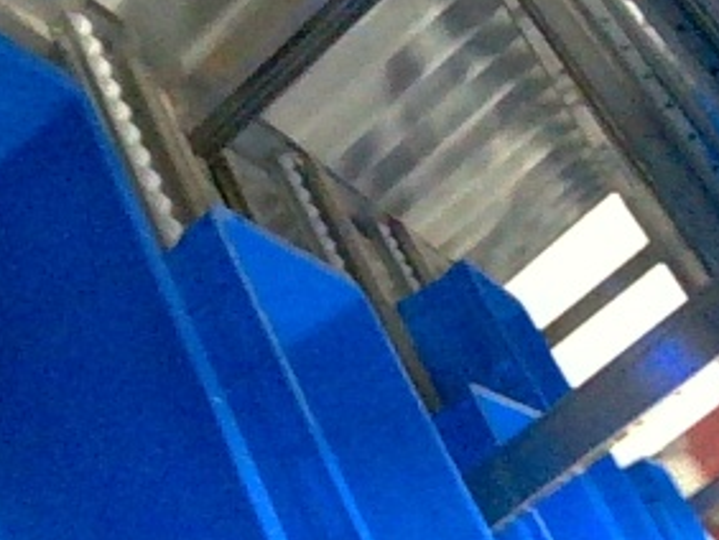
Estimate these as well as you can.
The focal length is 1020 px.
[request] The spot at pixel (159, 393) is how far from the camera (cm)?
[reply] Somewhere near 55.6 centimeters.
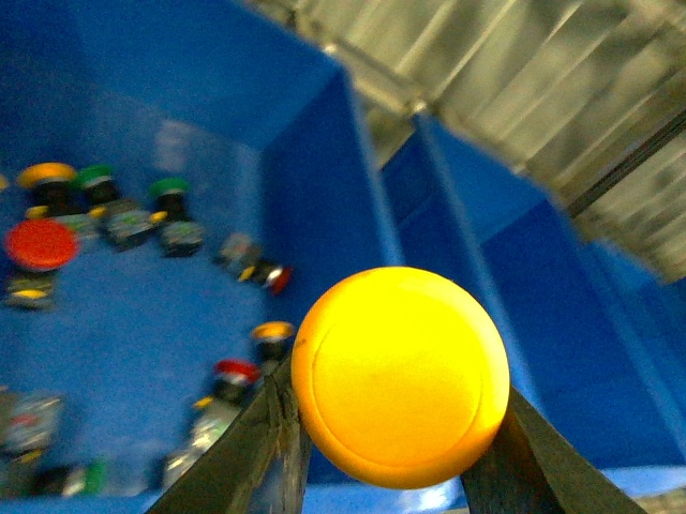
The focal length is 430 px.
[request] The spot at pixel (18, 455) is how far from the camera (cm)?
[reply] Somewhere near 25.7 centimeters.
